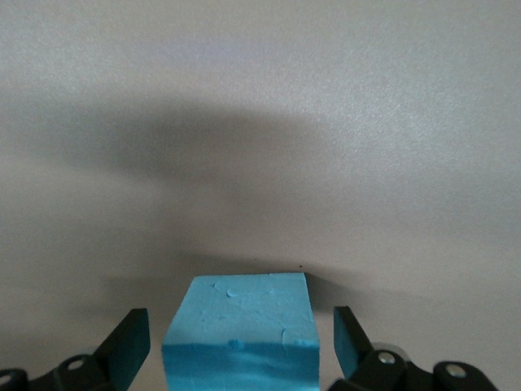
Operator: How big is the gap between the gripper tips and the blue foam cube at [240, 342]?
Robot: 50mm
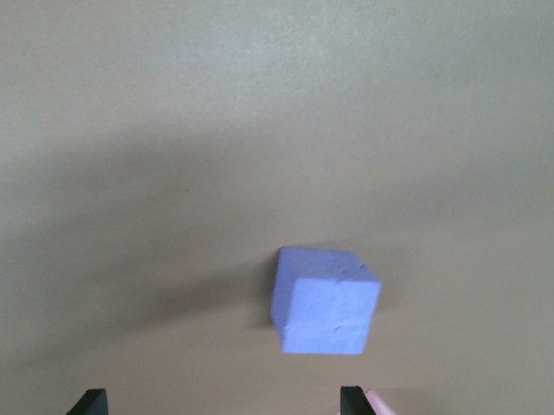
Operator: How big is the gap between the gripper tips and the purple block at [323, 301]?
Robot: 124mm
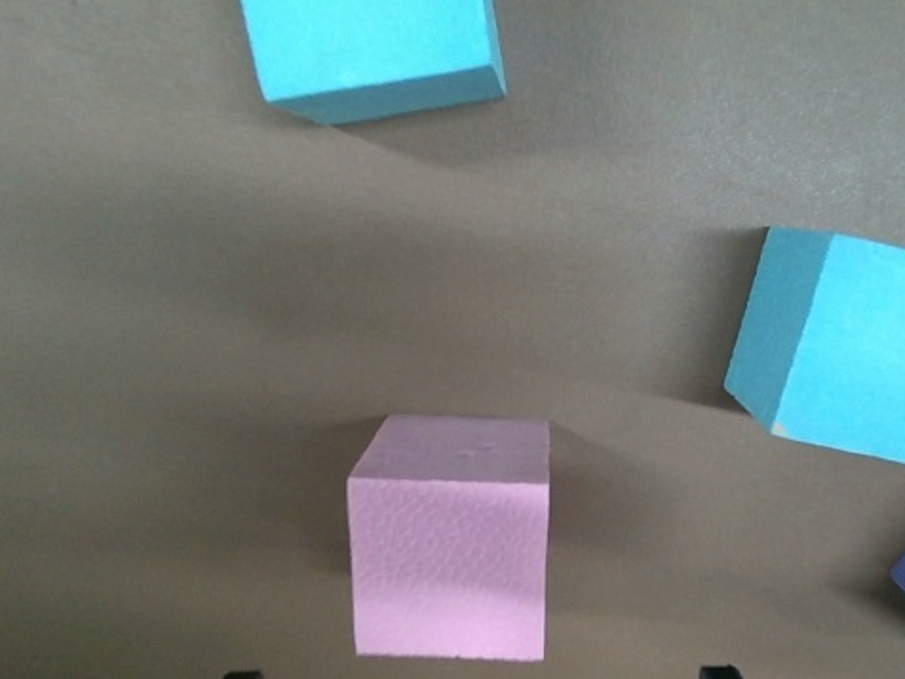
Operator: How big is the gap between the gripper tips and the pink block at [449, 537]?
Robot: 53mm
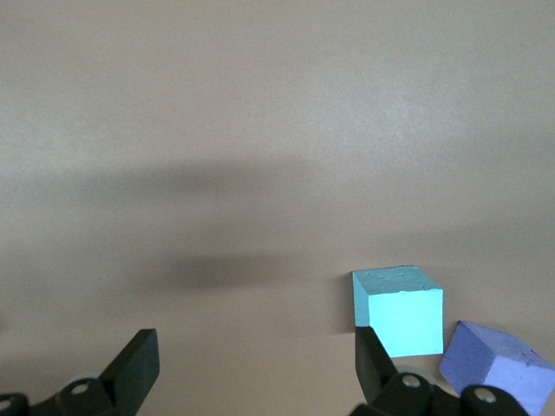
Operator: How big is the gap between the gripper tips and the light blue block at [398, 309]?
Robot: 159mm
